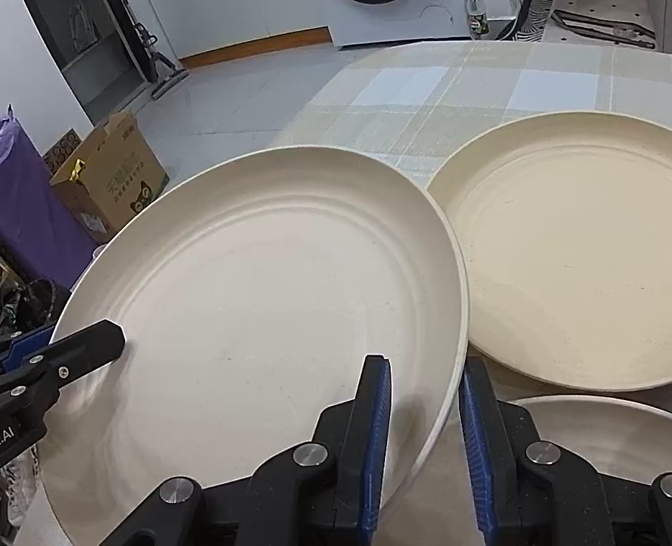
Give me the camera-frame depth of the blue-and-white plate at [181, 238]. Not in view
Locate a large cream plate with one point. [270, 311]
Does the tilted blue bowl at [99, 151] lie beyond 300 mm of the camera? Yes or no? Not found
